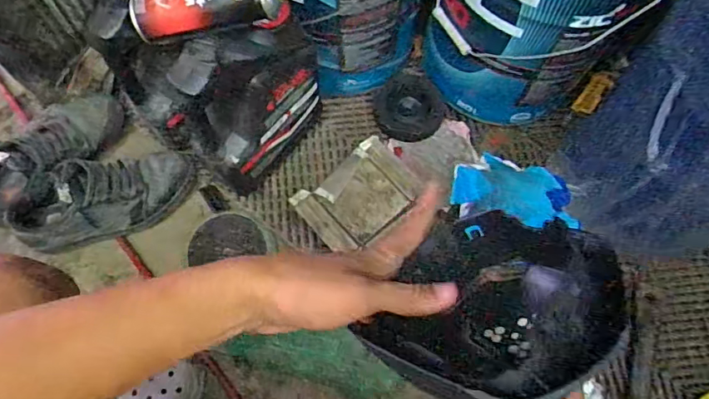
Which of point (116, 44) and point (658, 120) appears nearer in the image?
point (658, 120)

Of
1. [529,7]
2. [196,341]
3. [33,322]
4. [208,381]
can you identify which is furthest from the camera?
[208,381]

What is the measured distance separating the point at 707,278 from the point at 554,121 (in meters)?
0.316

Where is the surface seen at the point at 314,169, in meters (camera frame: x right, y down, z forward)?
(-0.065, -0.050, 0.877)

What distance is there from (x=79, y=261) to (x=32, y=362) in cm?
63.2

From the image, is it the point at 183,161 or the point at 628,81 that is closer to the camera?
the point at 628,81

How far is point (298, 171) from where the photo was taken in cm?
87.5

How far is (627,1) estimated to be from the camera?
62.6cm

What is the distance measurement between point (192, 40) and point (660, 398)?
2.509ft

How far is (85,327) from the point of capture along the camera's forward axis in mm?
301

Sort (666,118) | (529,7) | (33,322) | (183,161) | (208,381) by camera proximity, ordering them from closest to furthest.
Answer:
(33,322)
(666,118)
(529,7)
(208,381)
(183,161)

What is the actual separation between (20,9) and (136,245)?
38.6cm

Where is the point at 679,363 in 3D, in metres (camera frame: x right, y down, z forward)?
(0.459, 0.232, 0.749)

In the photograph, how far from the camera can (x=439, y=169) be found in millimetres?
873

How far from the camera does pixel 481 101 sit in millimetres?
866

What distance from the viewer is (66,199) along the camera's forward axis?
76.2 centimetres

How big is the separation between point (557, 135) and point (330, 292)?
0.638 meters

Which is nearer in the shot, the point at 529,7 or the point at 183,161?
the point at 529,7

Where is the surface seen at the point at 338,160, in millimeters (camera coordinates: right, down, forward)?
(-27, -66, 883)

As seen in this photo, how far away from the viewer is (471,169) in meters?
0.654

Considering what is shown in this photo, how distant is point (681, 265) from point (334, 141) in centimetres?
58.8

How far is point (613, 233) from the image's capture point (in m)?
0.676

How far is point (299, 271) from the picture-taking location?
343mm
